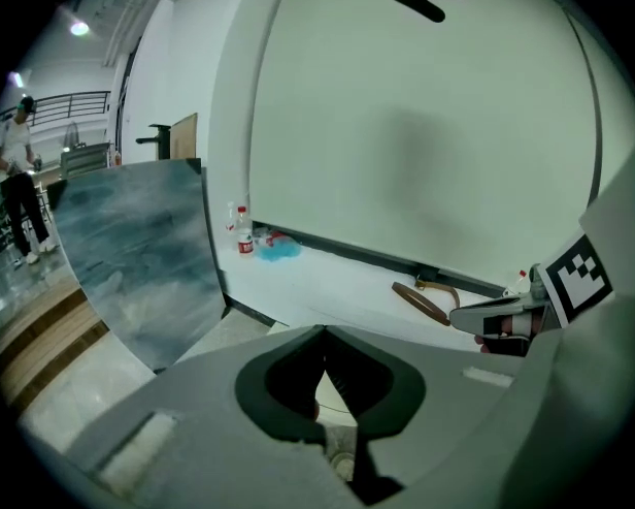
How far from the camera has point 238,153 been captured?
57.1 centimetres

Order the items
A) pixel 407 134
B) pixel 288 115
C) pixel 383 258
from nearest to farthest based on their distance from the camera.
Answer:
pixel 407 134 → pixel 288 115 → pixel 383 258

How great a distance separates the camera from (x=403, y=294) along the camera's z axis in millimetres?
535

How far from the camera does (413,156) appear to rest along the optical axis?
41.8 cm

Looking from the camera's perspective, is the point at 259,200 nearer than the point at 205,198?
No

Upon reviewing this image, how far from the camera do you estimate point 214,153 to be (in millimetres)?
477

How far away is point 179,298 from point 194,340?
26.4 centimetres

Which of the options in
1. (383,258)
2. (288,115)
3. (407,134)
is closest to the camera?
(407,134)

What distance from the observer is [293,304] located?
61.6 centimetres

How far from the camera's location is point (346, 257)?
76.2 centimetres

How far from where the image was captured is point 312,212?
63.7 centimetres

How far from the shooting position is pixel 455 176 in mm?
387

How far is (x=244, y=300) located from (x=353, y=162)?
2.678 ft

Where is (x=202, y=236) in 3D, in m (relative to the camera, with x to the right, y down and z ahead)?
(-0.474, -0.070, 0.558)

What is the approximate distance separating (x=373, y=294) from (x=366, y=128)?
59.6 centimetres

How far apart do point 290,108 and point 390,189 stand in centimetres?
50.8

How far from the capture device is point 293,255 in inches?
28.57

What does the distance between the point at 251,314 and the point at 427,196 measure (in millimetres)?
996

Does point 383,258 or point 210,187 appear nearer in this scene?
point 210,187

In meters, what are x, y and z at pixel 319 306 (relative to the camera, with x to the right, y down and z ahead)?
(0.005, 0.191, 0.560)

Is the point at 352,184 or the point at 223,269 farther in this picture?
the point at 223,269

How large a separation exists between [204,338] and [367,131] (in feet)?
3.804

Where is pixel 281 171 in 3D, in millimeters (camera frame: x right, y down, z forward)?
(-153, -351, 606)
